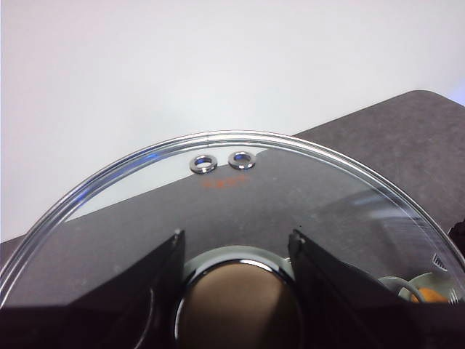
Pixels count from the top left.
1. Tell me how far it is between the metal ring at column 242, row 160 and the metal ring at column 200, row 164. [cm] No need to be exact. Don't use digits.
three centimetres
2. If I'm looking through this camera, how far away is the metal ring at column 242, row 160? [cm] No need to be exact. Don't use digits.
twenty-one centimetres
